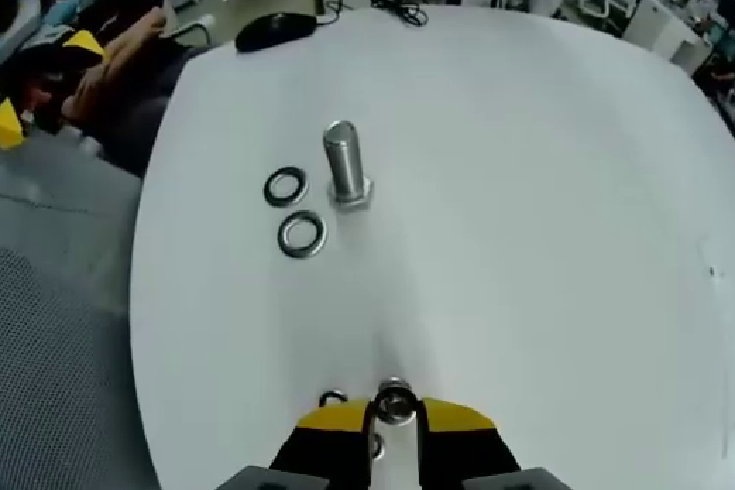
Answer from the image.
Ignore everything else; how wide is the steel threaded stud? Roughly is fine.
2 centimetres.
What is the Euclidean distance between the steel threaded stud located at (346, 167) and the white table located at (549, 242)?
(1) 15 centimetres
(2) 32 centimetres
(3) 65 centimetres
(1) 15 centimetres
Range to the small metal washer?
(1) 12 centimetres
(2) 7 centimetres
(1) 12 centimetres
